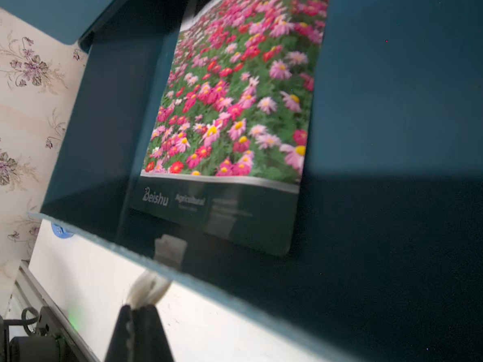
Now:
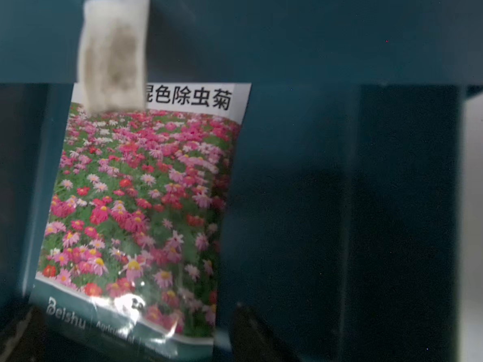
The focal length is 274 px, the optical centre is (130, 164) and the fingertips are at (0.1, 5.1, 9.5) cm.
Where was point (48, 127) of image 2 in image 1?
[162, 62]
